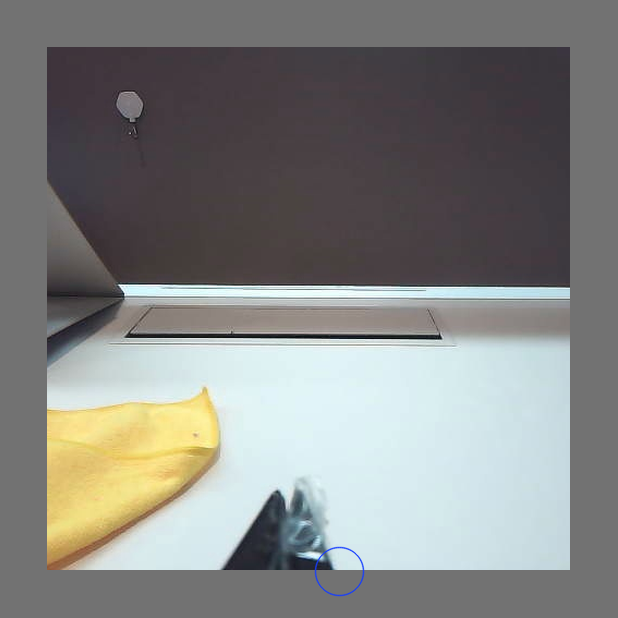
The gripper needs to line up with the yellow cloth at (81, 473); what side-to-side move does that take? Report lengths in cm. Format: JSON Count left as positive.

{"left_cm": 16.8}

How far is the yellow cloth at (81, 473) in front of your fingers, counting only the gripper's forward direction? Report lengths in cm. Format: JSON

{"answer_cm": 16.3}

